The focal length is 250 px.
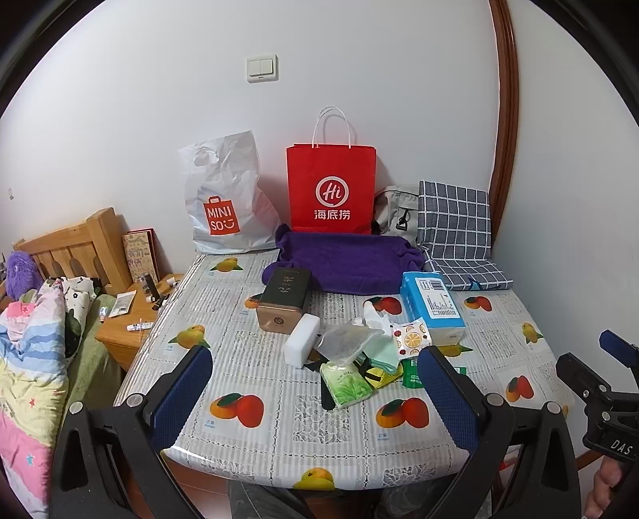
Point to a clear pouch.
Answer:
[348,343]

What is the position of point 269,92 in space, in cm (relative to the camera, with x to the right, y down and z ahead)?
(-13.2, -52.9, 54.9)

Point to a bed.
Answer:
(32, 351)

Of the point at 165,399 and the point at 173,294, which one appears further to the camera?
the point at 173,294

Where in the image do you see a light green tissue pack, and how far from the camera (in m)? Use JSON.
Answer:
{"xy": [346, 383], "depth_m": 0.323}

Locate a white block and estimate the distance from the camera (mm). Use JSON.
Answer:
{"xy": [302, 345], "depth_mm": 356}

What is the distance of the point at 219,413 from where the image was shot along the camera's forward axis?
0.995ft

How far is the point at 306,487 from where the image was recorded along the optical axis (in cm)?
23.0

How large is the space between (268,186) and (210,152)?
0.272 meters

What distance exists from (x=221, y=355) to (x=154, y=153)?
0.715 meters

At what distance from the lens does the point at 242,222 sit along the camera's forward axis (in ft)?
1.882

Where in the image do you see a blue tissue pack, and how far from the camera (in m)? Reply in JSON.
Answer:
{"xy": [431, 306], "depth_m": 0.411}

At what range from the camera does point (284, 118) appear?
23.56 inches

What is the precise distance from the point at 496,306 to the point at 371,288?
0.331m

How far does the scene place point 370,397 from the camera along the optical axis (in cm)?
33.4

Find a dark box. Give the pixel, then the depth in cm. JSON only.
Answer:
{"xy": [284, 300], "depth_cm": 42.1}

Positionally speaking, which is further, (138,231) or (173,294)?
(138,231)

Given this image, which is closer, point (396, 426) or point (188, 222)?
point (396, 426)

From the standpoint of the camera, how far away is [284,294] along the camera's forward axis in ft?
1.415

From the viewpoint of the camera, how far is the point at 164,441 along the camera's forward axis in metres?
0.058

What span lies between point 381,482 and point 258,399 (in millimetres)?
217

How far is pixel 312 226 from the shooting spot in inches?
26.49

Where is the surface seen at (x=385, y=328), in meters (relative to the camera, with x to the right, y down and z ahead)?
(0.116, 0.085, 0.388)
